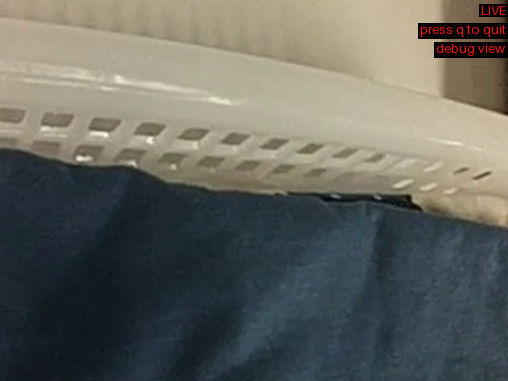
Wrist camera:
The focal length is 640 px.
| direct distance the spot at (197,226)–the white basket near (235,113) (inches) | 1.1 |
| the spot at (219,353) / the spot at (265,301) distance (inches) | 0.7 |
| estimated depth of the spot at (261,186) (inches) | 6.6 |
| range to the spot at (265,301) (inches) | 6.0 |
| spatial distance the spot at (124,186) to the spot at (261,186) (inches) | 1.5 |
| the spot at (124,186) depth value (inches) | 5.7 |
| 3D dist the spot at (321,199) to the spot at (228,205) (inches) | 1.1 |
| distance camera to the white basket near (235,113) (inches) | 5.5 |
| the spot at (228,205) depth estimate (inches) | 6.0 |
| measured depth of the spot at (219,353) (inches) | 5.7 |
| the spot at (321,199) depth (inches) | 6.5 |
